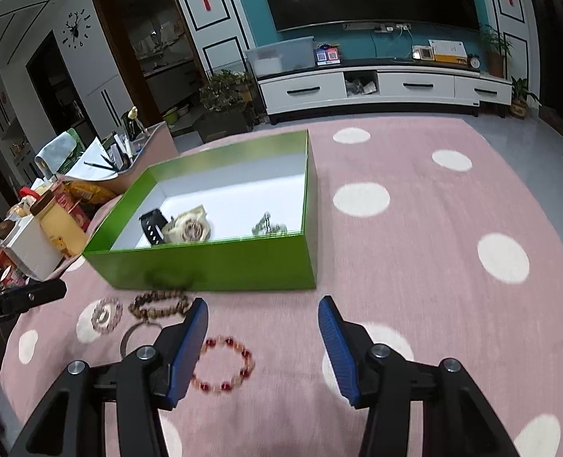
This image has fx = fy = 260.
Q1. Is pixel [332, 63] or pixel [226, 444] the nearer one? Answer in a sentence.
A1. Pixel [226, 444] is nearer.

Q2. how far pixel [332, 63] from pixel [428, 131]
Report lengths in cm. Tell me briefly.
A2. Best guess: 147.2 centimeters.

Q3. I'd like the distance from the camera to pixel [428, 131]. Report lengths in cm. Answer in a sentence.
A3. It's roughly 41.9 centimeters from the lens.

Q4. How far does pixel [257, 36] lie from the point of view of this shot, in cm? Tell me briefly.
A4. Roughly 162.5 centimeters from the viewpoint.

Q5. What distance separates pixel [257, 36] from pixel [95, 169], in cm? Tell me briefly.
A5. roughly 187.5 centimeters

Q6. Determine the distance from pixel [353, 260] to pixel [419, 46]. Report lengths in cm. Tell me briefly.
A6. About 213.1 centimeters apart.

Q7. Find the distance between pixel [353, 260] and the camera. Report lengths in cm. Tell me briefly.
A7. Looks like 24.8 centimeters.

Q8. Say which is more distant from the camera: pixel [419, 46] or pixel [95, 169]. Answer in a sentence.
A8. That would be pixel [419, 46].

